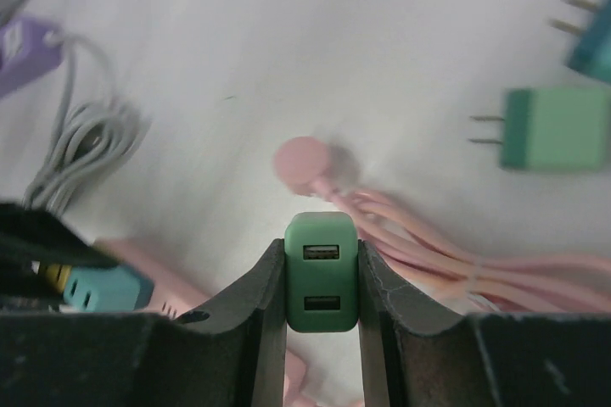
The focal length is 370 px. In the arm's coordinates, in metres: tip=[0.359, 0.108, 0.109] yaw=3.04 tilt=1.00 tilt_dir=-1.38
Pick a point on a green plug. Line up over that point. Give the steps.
Green plug: at (321, 271)
Where the gripper would land: (386, 237)
Offset right in the picture ≈ 0.009 m (as if seen from straight overhead; perspective puts the point's pixel left of the landing spot)
Offset up in the picture ≈ -0.008 m
Picture right, in the arm's axes = (cos(yaw), sin(yaw)) = (cos(3.04), sin(3.04)) = (-0.995, 0.101)
Picture up, in the arm's axes = (-sin(yaw), cos(yaw)) = (-0.101, -0.995)
Move = offset right * picture right + offset up * picture up = 0.009 * (-0.995, 0.101) + (-0.008) * (-0.101, -0.995) = (-0.008, 0.009) m
Target = tip + move = (0.359, 0.108) + (-0.008, 0.009) = (0.351, 0.117) m
Distance to move = sqrt((-0.008)^2 + 0.009^2) = 0.012 m
Already lined up (within 0.02 m)? 0.012 < 0.02, so yes
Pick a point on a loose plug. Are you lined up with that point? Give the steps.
Loose plug: at (555, 127)
Where the gripper would land: (386, 237)
Offset right in the picture ≈ 0.092 m
Offset up in the picture ≈ 0.055 m
Picture right, in the arm's axes = (cos(yaw), sin(yaw)) = (cos(3.04), sin(3.04)) = (-0.995, 0.101)
Picture up, in the arm's axes = (-sin(yaw), cos(yaw)) = (-0.101, -0.995)
Move = offset right * picture right + offset up * picture up = 0.092 * (-0.995, 0.101) + 0.055 * (-0.101, -0.995) = (-0.097, -0.045) m
Target = tip + move = (0.359, 0.108) + (-0.097, -0.045) = (0.262, 0.063) m
Distance to move = sqrt((-0.097)^2 + (-0.045)^2) = 0.107 m
Lined up (within 0.02 m)? 0.107 >= 0.02, so no
